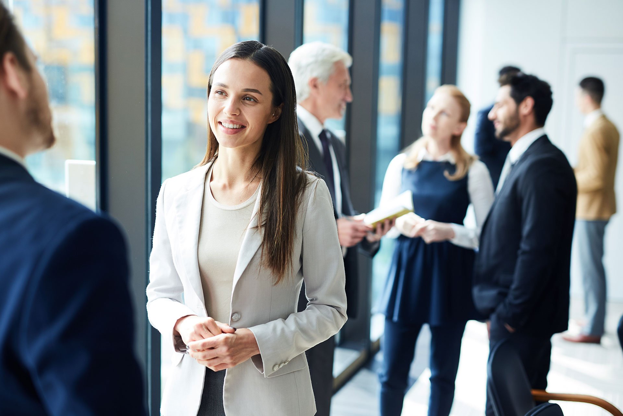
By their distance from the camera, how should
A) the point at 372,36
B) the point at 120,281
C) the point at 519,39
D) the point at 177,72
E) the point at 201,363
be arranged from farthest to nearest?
the point at 519,39
the point at 372,36
the point at 177,72
the point at 201,363
the point at 120,281

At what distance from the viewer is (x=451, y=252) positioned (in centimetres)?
295

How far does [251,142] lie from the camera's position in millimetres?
1524

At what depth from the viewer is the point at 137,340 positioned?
76.3 inches

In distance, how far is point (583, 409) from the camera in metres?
3.66

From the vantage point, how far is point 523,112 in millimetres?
2711

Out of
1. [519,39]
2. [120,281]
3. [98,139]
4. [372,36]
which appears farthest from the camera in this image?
[519,39]

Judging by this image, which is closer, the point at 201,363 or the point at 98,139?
the point at 201,363

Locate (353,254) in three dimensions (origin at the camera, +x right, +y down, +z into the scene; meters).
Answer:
(0.19, 0.21, 2.51)

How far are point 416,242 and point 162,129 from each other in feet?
5.05

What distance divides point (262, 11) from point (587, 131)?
3.91 metres

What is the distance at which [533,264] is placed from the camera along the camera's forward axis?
7.84 ft

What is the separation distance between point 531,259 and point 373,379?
2.04 meters

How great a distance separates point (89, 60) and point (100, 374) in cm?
126

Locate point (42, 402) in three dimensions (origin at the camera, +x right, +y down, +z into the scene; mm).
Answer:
(-334, 240, 697)

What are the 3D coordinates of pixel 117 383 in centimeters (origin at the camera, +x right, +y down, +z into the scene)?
(-25, 22, 71)

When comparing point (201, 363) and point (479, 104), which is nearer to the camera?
point (201, 363)

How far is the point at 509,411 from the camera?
70.5 inches

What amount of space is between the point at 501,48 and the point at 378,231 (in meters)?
5.07

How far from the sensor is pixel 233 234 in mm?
1467

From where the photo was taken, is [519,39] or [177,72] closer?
[177,72]

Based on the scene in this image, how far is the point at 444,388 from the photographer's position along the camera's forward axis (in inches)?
114

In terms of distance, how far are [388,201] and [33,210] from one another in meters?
2.45
